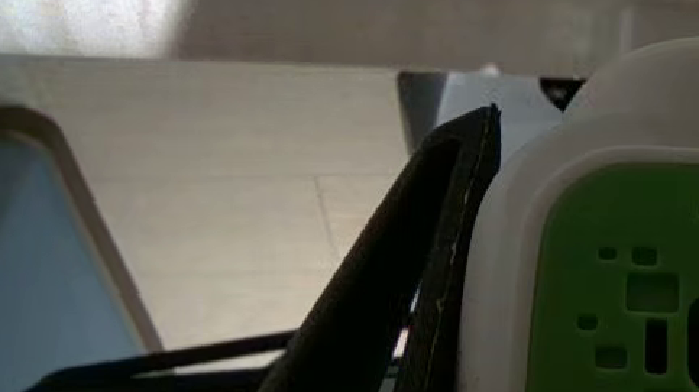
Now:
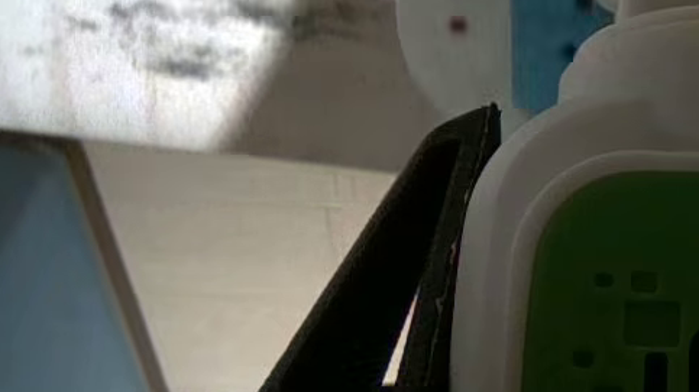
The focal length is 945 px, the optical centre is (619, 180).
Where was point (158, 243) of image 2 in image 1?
[150, 223]
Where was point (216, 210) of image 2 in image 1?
[204, 185]
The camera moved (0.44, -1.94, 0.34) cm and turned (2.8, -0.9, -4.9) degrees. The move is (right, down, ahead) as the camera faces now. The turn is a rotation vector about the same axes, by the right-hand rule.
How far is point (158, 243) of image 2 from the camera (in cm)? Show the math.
In image 1: (150, 223)
Lens distortion: small
With the camera's turn undone = (150, 223) rotated by (-2.8, 0.9, 4.9) degrees = (163, 229)
Parallax in y = 229 - 243 = -14 px
Pixels from centre = 229 - 180 = 49 px
Depth = (focal length * move down - pixels from centre * move ahead) / parallax = (945 * (-1.94) - 49 * 0.34) / (-14) = (-1833.3 - 16.66) / (-14) = -1849.96 / (-14) = 132.1 cm
